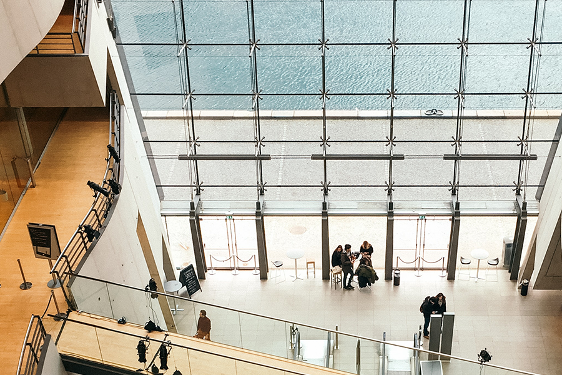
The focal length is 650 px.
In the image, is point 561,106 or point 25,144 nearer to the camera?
point 25,144

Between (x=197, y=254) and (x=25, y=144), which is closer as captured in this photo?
(x=25, y=144)

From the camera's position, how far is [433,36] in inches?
652

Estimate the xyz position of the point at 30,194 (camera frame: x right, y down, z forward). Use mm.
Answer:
(-5360, 141, 13977)

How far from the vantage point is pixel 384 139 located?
58.5 feet

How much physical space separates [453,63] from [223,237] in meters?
8.13

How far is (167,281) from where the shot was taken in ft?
59.9

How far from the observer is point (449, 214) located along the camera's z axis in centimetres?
1823

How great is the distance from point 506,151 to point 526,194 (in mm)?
1541

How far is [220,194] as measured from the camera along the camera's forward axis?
18781mm

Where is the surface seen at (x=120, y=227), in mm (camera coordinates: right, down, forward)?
(-3335, 835, 13523)

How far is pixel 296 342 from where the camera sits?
486 inches

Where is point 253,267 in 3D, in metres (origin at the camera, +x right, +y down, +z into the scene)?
(-0.83, 2.39, 19.59)

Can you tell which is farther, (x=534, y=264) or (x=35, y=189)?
(x=534, y=264)

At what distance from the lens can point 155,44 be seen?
17.0 meters

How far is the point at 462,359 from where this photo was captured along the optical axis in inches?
462

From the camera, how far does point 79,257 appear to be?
12289 mm

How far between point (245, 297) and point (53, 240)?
8907 mm

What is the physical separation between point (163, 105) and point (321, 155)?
4.55m

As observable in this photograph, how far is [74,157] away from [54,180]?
969 millimetres

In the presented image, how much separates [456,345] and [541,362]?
2.00 meters
